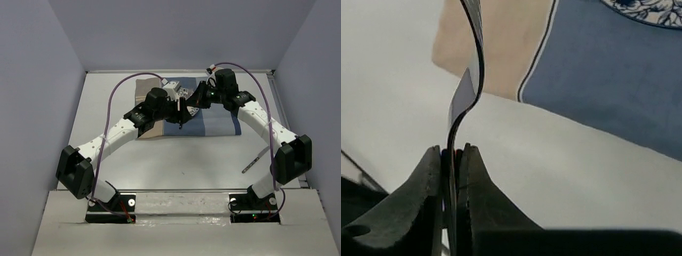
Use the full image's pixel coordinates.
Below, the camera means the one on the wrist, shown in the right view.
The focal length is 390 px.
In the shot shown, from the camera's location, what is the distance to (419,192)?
9.6 centimetres

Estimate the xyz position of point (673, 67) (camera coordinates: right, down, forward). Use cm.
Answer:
(11.6, -4.4, 29.1)

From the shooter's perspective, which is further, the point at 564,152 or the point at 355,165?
the point at 355,165

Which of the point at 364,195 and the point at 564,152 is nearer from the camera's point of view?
the point at 364,195

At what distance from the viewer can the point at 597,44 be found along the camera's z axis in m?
0.33

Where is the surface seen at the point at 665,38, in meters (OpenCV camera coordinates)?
(0.113, -0.065, 0.295)

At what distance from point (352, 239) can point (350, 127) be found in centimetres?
67.5

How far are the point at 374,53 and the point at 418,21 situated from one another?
0.12 metres

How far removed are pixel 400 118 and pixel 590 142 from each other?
0.30 meters

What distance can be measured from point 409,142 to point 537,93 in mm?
258

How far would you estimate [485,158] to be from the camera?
1.498ft

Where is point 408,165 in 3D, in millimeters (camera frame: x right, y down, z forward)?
(-148, 54, 552)

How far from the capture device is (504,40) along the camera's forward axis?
0.38 metres

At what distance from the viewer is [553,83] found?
34.5 cm

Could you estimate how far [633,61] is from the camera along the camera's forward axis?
1.011 feet

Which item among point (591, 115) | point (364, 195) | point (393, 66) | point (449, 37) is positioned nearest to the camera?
point (364, 195)

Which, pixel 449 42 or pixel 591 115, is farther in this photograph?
pixel 449 42

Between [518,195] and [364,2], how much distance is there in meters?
0.38

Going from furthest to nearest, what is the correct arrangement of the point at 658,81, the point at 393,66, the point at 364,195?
1. the point at 393,66
2. the point at 658,81
3. the point at 364,195

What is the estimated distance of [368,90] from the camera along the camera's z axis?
1.962 feet

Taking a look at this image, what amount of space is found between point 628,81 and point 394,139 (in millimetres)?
372

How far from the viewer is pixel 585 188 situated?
0.38 m

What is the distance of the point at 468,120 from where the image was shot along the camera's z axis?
0.46 meters
